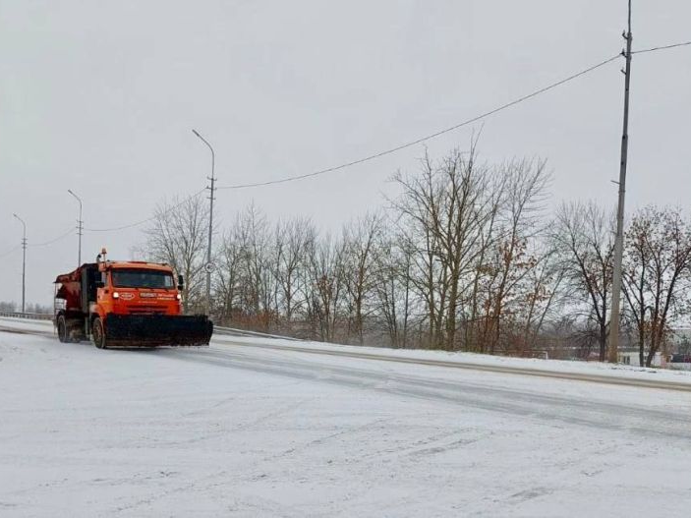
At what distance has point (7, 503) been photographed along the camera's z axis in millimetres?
4326

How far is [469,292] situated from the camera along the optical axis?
31.7m

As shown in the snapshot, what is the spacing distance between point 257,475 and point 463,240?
27.3 metres

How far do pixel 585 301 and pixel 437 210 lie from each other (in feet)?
64.3

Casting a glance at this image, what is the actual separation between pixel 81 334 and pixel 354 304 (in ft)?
104

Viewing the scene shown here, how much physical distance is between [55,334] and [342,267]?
3014 cm

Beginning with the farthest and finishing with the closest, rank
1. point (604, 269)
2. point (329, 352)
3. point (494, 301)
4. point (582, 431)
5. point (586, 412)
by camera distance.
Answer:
1. point (604, 269)
2. point (494, 301)
3. point (329, 352)
4. point (586, 412)
5. point (582, 431)

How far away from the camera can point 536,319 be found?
3514cm

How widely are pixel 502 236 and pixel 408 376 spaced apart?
22003mm

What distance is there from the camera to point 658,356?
41.8 m

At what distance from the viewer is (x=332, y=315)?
2112 inches

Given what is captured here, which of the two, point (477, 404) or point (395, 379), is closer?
point (477, 404)

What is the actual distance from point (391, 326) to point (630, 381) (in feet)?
120

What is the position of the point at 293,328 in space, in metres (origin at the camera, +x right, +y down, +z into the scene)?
(-4.61, 6.17, 52.95)

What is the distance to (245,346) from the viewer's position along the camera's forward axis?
21.7 metres

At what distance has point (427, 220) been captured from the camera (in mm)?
32362

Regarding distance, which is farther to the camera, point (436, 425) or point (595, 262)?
point (595, 262)

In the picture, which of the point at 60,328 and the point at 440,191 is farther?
the point at 440,191

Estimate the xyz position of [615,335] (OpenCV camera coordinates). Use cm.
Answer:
(787, 223, 1747)

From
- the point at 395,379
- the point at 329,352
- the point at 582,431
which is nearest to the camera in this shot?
the point at 582,431

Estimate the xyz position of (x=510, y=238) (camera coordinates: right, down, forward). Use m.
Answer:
(8.99, -1.12, 32.66)

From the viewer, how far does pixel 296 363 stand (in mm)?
14940

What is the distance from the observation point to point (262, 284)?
197 feet
